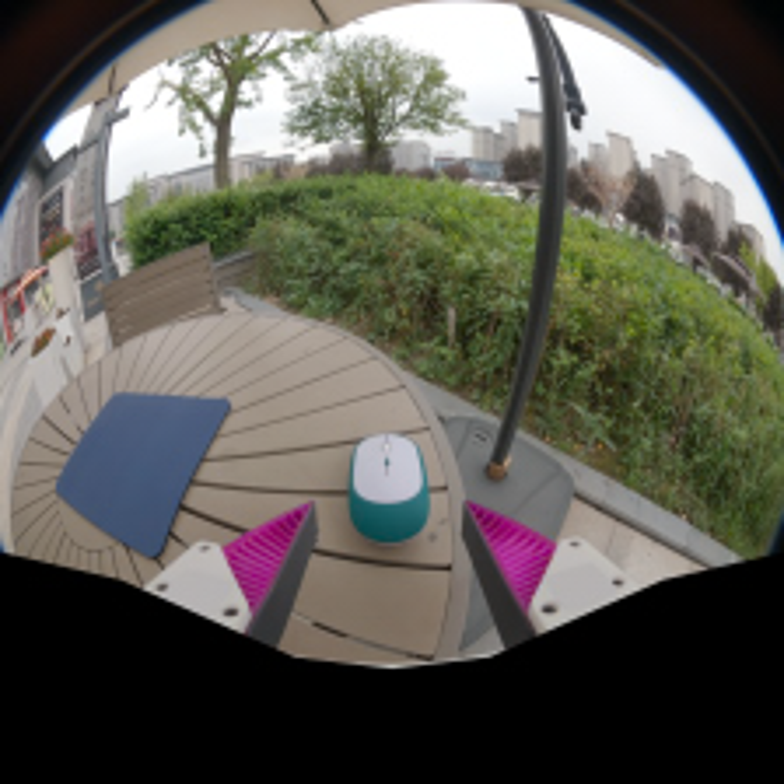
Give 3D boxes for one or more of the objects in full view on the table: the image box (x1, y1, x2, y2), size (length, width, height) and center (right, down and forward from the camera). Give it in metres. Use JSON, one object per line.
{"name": "teal and white mouse", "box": [350, 434, 430, 546], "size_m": [0.093, 0.056, 0.032], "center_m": [-0.003, 0.073, 0.226]}

